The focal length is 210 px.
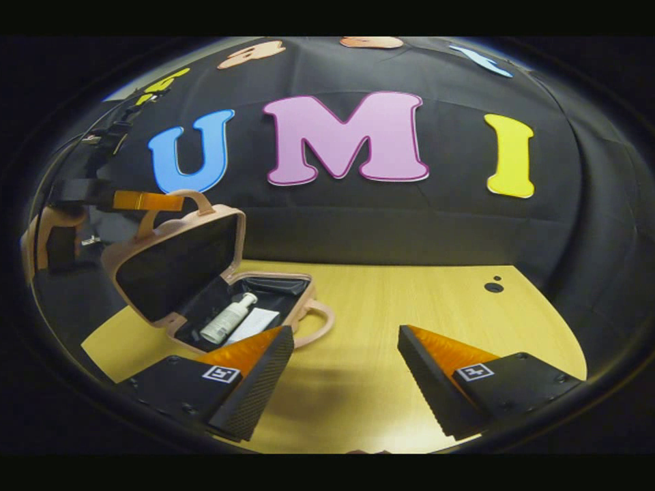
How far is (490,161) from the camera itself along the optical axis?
0.343m

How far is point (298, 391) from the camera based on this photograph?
0.239m

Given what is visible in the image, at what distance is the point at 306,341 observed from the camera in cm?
33.0

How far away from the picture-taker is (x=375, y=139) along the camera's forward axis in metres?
0.385

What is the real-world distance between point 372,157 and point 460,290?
431mm

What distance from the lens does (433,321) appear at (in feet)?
1.187

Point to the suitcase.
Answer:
(211, 286)

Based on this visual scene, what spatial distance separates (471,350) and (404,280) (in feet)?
1.490

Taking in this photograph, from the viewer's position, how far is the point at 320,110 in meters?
0.359

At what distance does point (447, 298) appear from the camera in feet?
1.387

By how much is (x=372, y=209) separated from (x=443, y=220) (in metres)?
0.195

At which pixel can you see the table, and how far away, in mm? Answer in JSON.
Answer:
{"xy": [381, 307], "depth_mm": 428}

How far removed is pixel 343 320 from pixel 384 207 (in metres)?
0.311

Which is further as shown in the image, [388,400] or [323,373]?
[323,373]

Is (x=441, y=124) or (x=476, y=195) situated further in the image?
(x=476, y=195)

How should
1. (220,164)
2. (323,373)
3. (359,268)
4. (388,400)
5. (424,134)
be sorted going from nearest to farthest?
(388,400) < (323,373) < (424,134) < (220,164) < (359,268)

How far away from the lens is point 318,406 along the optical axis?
0.685 feet

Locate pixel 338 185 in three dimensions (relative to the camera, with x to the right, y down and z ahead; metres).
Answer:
(0.023, -0.161, 0.465)

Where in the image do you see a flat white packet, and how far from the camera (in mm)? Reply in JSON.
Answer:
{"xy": [253, 324], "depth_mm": 387}

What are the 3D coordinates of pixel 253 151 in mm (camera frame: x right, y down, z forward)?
(-187, -270, 434)
